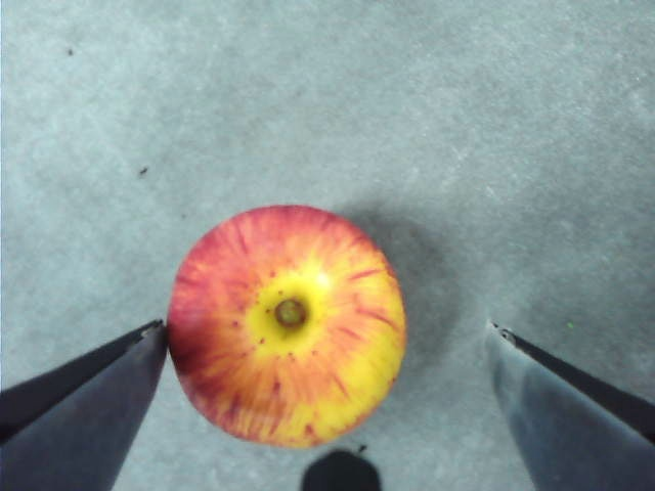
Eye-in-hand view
In which lateral direction, left or right, does the apple sit relative to the gripper? Left
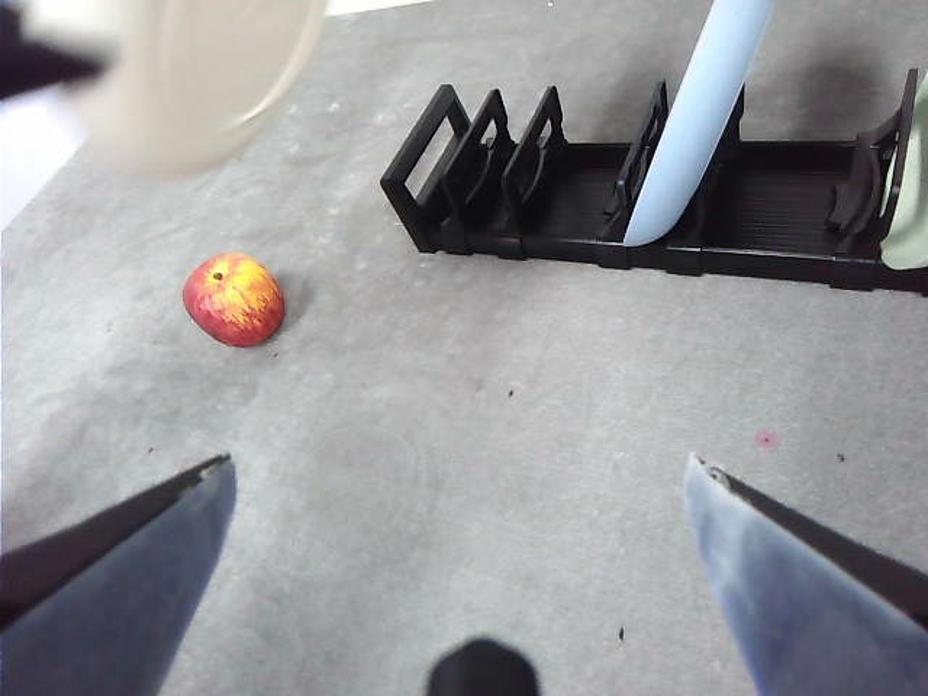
In which lateral direction, left or right, does the apple sit relative to the gripper? Left
